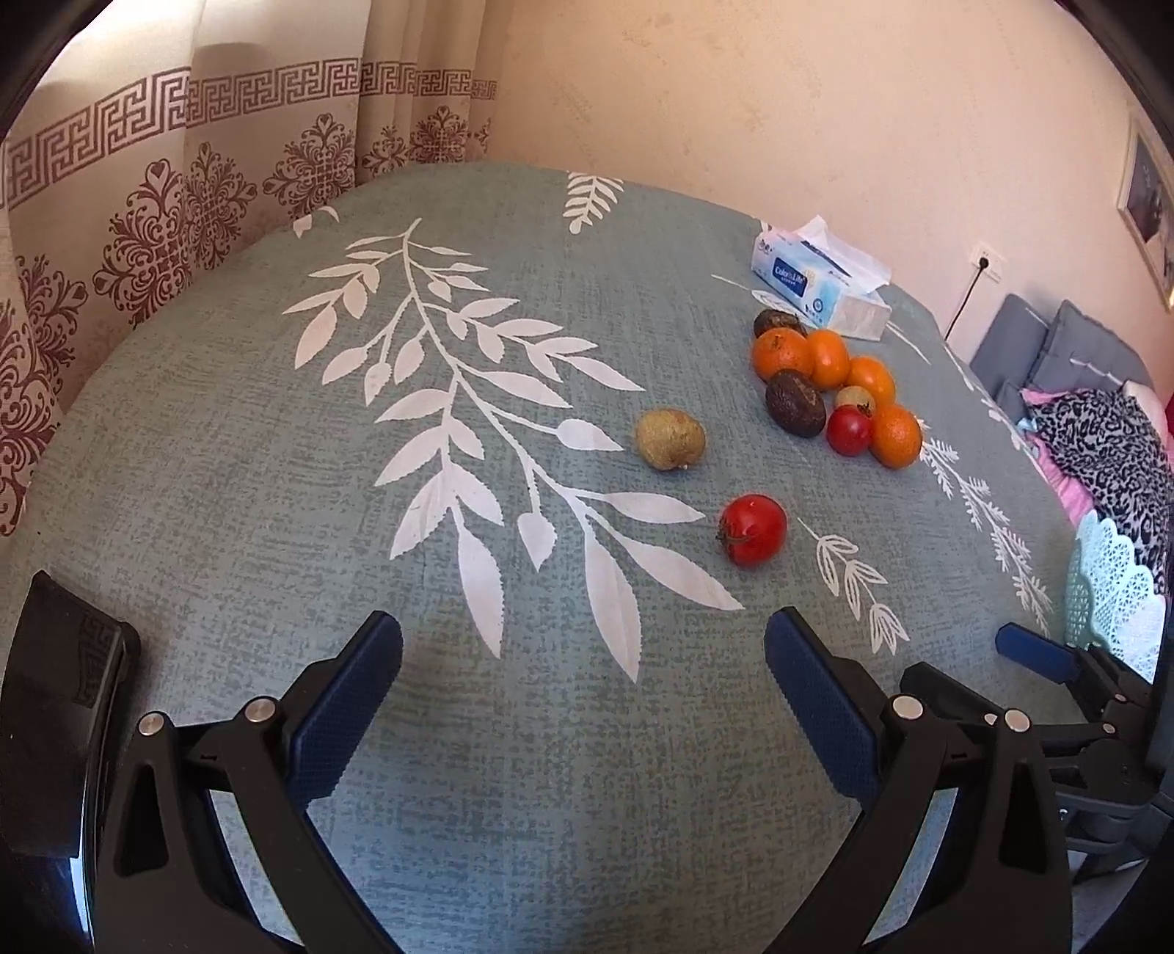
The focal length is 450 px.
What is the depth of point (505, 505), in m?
0.165
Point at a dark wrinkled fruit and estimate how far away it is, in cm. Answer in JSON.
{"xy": [797, 409], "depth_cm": 22.0}
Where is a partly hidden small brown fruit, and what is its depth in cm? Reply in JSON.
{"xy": [670, 439], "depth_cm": 17.9}
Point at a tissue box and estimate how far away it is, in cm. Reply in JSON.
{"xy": [789, 263], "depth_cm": 35.0}
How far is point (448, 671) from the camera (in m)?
0.120
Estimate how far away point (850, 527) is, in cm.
19.4
